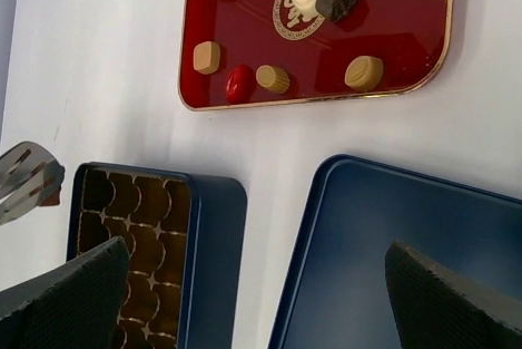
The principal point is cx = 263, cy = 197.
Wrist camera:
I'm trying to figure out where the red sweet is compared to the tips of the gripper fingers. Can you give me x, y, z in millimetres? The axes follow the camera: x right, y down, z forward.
(-16, -114, 210)
